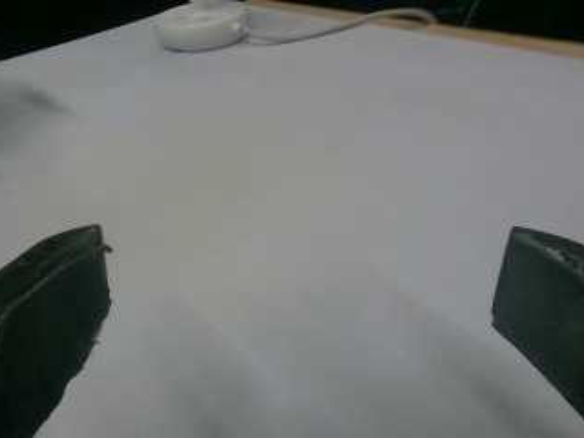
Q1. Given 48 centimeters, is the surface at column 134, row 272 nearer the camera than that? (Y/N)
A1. Y

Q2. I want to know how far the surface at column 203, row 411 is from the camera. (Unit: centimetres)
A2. Roughly 14.3 centimeters.

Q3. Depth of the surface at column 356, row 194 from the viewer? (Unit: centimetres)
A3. It's about 23.9 centimeters away.

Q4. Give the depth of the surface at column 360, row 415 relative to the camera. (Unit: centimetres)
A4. 14.2 centimeters.

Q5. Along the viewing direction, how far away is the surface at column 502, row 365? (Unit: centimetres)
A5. 15.5 centimeters from the camera.

